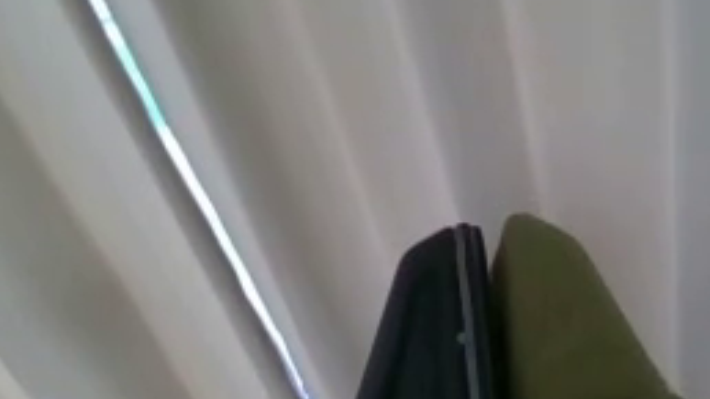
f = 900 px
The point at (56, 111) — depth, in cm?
The camera is 68.2 cm from the point at (56, 111).

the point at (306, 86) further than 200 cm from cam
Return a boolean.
false

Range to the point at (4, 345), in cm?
Roughly 78.4 cm.

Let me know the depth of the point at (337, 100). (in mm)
Approximately 724 mm.

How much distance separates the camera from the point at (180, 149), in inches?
Its depth is about 27.1 in.

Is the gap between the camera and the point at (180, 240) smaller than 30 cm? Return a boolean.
false

